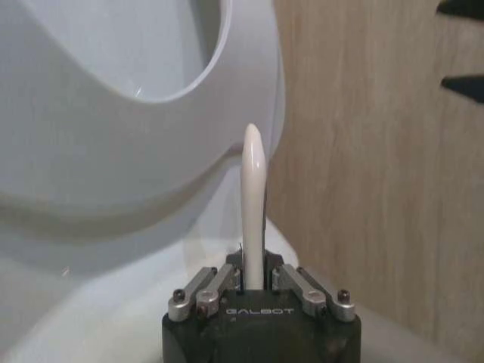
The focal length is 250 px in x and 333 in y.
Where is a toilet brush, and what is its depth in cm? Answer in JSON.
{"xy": [252, 219], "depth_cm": 18.3}
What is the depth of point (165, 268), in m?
0.24
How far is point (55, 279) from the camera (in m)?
0.18
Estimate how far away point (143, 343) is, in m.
0.19
